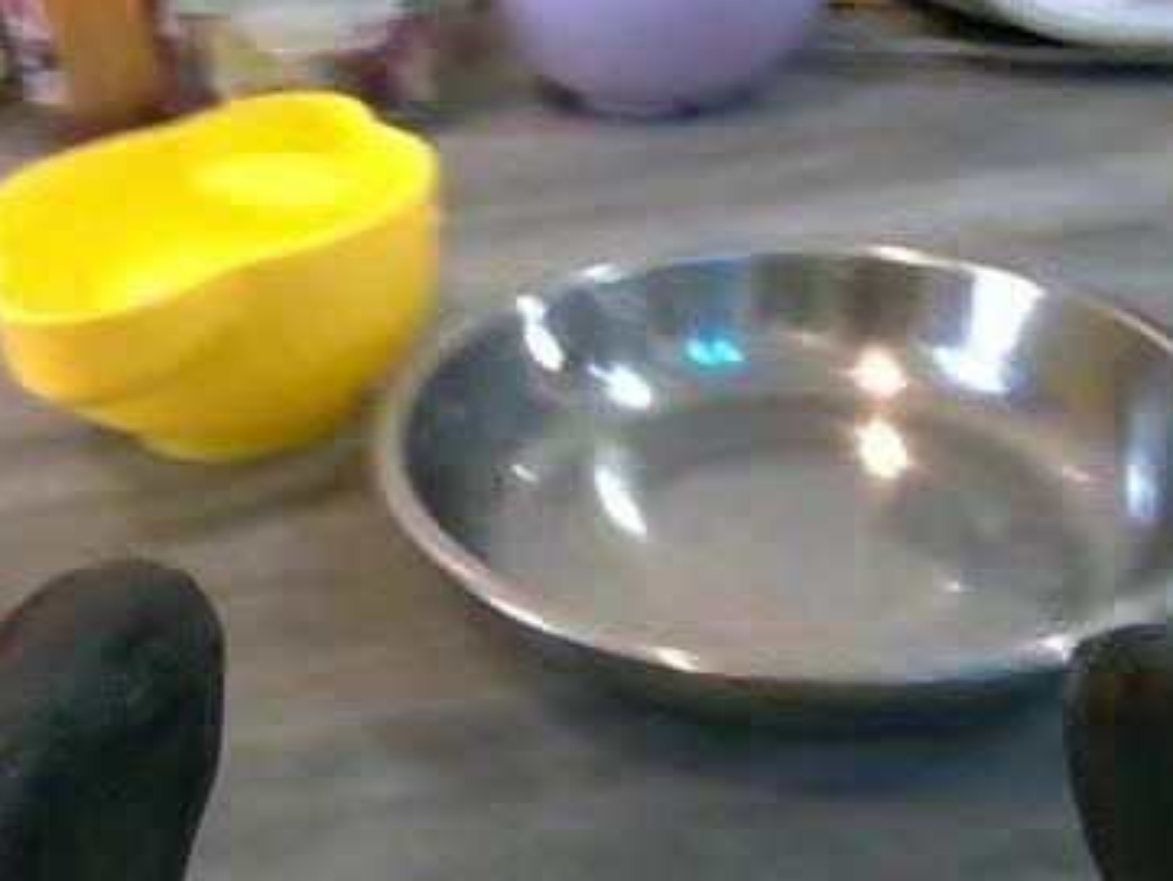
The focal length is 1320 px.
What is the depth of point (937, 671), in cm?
19.3
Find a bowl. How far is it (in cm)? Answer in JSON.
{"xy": [206, 284], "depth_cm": 25.5}
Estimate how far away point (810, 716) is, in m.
0.207
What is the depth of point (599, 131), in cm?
49.1
